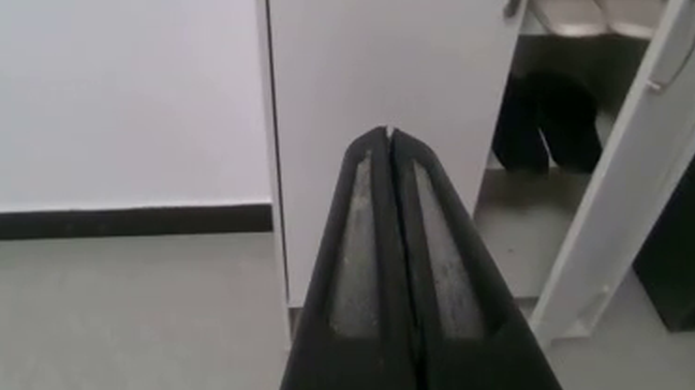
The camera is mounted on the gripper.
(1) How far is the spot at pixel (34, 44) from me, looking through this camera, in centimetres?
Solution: 79.5 centimeters.
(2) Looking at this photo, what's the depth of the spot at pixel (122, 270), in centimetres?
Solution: 101.9 centimeters.
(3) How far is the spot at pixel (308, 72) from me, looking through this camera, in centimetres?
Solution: 55.0 centimeters.
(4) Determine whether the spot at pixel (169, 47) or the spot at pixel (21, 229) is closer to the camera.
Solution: The spot at pixel (169, 47).
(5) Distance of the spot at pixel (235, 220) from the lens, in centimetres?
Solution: 105.8 centimeters.
